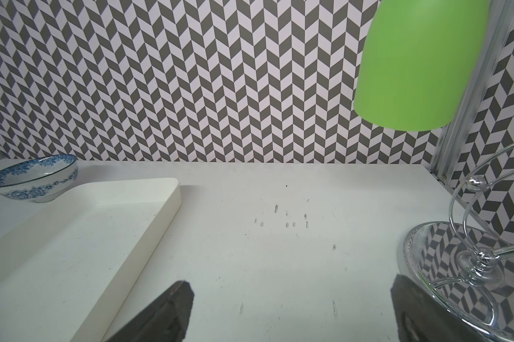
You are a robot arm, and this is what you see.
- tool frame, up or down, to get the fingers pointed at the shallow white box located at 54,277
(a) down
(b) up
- (a) down
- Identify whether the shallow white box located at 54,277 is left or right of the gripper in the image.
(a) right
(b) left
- (b) left
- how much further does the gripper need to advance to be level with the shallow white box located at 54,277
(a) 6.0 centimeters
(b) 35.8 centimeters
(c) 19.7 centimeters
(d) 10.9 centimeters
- (d) 10.9 centimeters
